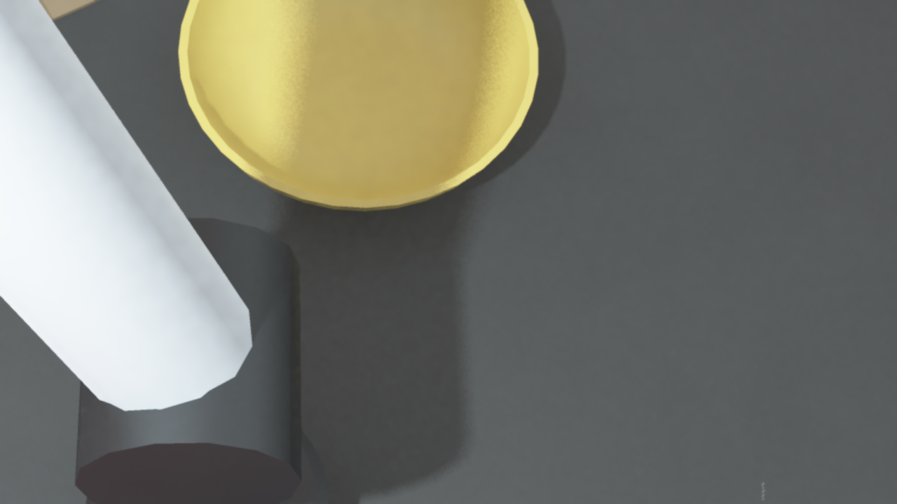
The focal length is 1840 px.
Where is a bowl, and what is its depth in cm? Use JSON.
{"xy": [359, 92], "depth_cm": 67.6}
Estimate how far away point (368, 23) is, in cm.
69.1
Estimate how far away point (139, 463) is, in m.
0.455
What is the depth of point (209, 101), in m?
0.650
